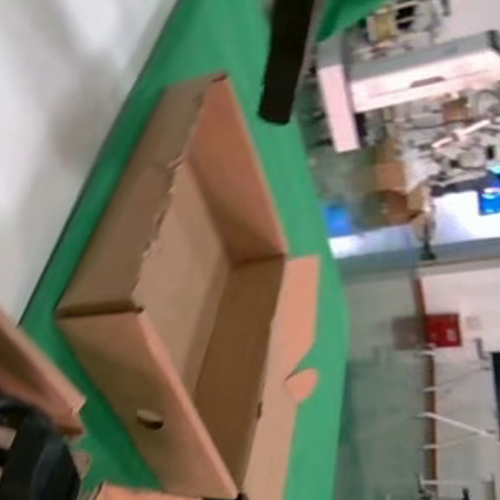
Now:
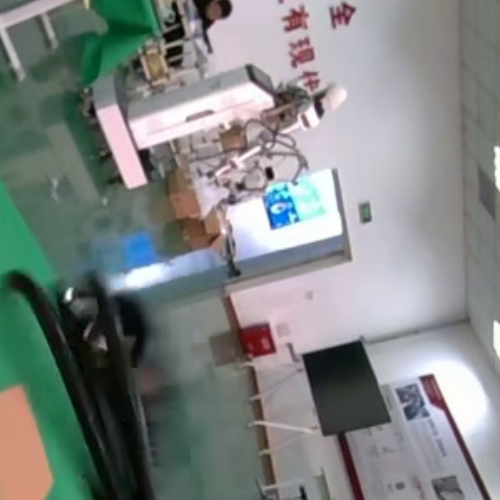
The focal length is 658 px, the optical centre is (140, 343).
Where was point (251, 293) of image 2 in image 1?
[445, 279]
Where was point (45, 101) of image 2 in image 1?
hidden
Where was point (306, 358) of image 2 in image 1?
[496, 357]
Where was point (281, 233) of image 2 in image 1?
[490, 220]
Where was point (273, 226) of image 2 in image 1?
[482, 212]
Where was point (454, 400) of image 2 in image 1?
out of view
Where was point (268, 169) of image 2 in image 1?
[489, 148]
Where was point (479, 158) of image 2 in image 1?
out of view
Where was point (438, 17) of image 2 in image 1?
out of view
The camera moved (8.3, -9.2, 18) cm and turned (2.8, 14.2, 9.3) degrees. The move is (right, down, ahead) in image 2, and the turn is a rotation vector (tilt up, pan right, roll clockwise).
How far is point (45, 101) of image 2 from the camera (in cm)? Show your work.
In image 1: hidden, so can't triangulate
Depth by eye ≈ 320.6 cm
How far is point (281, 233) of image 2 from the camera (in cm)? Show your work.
In image 1: (490, 220)
Lens distortion: small
Corrected for the turn = (490, 220) rotated by (-2.8, -14.2, -9.3) degrees = (281, 225)
Disparity in y = 225 - 233 = -8 px, too small to triangulate
Depth by eye ≈ 494.0 cm
